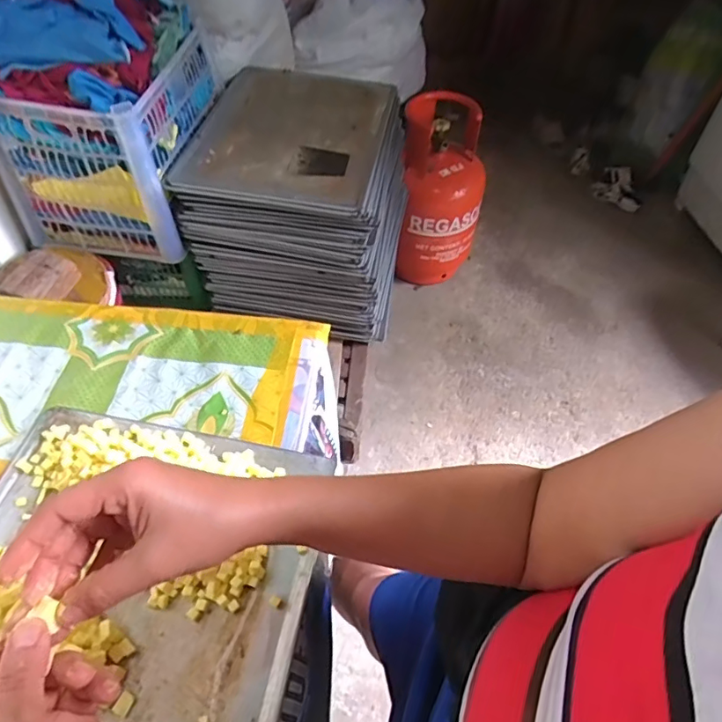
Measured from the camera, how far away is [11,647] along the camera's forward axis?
261mm

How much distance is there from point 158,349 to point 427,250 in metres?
1.160

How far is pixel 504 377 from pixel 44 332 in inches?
49.44

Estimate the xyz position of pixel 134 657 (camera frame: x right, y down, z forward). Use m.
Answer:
(-0.191, 0.250, 0.439)

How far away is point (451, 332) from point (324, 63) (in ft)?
2.746

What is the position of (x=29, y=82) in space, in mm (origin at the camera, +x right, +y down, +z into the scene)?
(-480, -404, 756)

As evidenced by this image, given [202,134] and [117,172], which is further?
[202,134]

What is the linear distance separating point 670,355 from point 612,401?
0.311 meters

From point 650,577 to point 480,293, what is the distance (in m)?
1.605

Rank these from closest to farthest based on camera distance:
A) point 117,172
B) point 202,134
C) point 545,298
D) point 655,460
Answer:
point 655,460 → point 117,172 → point 202,134 → point 545,298

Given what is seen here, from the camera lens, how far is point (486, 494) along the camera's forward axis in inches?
14.24

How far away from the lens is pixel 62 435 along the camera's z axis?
1.819 ft

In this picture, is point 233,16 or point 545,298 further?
point 545,298

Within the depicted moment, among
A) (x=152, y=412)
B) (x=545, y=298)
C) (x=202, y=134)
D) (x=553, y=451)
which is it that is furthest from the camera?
(x=545, y=298)

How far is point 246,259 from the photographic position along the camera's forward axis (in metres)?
0.918

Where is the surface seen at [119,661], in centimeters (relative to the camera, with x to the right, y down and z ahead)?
(-20.0, 24.9, 43.2)

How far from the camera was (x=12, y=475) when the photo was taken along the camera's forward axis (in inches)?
20.84

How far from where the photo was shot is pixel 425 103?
4.517 ft

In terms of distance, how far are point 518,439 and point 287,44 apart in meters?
1.124

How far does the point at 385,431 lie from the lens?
1.424 m

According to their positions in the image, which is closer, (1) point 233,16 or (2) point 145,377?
(2) point 145,377

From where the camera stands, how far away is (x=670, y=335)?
1.796m

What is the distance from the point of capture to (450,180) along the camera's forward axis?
1510 mm
